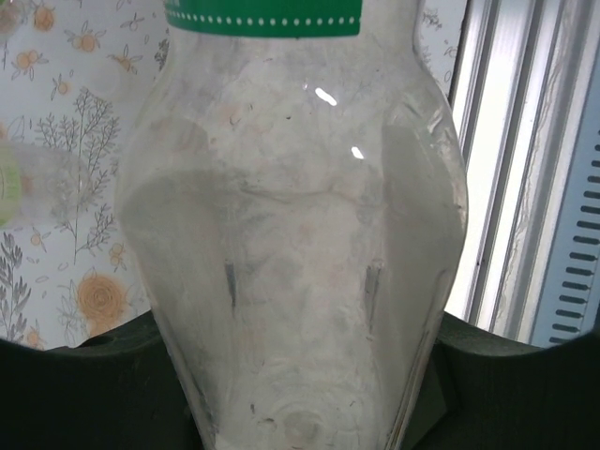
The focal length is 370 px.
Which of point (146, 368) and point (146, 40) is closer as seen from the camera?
point (146, 368)

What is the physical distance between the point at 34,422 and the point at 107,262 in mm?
301

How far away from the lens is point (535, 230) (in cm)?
26.8

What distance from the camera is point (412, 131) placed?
285 mm

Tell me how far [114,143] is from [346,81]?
0.641 ft

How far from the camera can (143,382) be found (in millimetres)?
66

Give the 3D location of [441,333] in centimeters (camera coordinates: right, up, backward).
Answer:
(3.1, -2.3, -7.8)

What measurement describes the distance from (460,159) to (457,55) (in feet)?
0.25

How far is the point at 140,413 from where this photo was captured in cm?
6.4

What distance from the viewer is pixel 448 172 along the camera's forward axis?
0.29 metres

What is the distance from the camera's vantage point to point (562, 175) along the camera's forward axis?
0.860ft

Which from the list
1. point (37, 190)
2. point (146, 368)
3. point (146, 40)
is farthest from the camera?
point (37, 190)

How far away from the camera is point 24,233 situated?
0.32m

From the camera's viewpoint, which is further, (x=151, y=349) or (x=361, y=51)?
(x=361, y=51)

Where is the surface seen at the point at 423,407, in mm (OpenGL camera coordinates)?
(27, -39, -78)

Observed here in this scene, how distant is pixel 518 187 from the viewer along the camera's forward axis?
0.27m

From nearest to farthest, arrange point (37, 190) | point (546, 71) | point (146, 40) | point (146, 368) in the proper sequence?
1. point (146, 368)
2. point (546, 71)
3. point (146, 40)
4. point (37, 190)

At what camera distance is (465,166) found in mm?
271

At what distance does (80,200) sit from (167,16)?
6.59 inches

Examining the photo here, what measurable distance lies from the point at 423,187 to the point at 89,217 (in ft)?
0.91

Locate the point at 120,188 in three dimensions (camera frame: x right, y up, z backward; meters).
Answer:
(-0.147, 0.031, -0.304)
